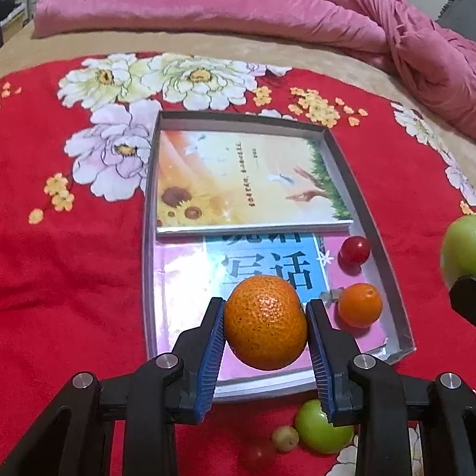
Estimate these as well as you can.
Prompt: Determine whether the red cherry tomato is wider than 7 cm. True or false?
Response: False.

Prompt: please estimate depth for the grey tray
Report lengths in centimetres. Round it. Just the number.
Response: 27

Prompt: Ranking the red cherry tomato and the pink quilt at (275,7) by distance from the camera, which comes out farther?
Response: pink quilt

